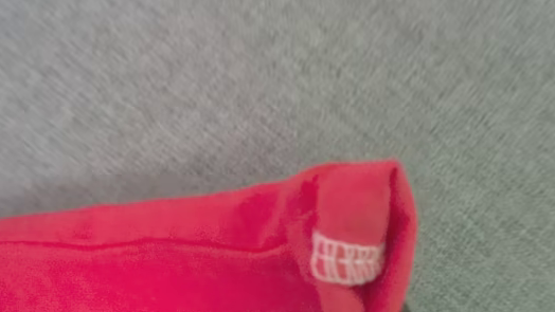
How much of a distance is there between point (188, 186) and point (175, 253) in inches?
0.65

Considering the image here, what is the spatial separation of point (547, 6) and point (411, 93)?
0.038 metres

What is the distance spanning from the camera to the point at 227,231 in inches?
4.64

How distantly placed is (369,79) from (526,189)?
0.045 metres

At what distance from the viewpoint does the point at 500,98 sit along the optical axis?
11.9 cm

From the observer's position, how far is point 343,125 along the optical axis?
0.123 m

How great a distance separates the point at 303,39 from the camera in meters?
0.125

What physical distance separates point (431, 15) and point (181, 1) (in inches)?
2.24

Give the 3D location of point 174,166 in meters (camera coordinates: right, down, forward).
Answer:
(-0.023, 0.003, 0.127)

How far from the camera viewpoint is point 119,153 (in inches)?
5.08

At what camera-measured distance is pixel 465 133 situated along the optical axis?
0.120 metres

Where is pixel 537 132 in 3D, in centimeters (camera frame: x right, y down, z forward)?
(6.1, -0.6, 11.8)

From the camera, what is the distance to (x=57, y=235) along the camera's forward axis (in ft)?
0.407

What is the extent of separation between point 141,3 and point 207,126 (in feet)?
0.102

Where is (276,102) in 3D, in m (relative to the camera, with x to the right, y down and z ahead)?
(0.000, -0.012, 0.125)

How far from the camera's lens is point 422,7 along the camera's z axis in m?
0.122

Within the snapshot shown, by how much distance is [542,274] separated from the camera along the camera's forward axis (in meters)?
0.117
